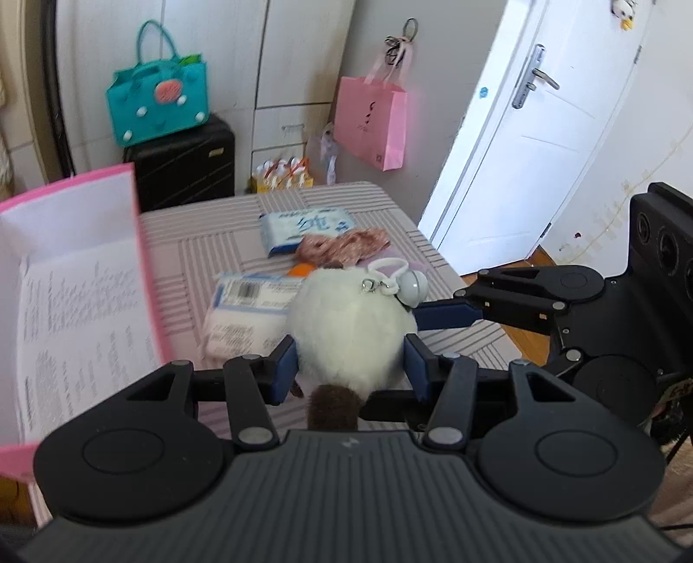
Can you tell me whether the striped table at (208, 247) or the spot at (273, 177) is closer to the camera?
the striped table at (208, 247)

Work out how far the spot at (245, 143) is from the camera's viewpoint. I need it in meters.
1.175 meters

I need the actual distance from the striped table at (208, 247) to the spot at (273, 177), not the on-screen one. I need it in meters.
0.975 meters

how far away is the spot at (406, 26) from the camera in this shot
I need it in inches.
32.0 inches

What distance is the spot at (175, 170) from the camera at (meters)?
0.834 meters

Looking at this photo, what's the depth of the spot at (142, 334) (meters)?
0.277 meters

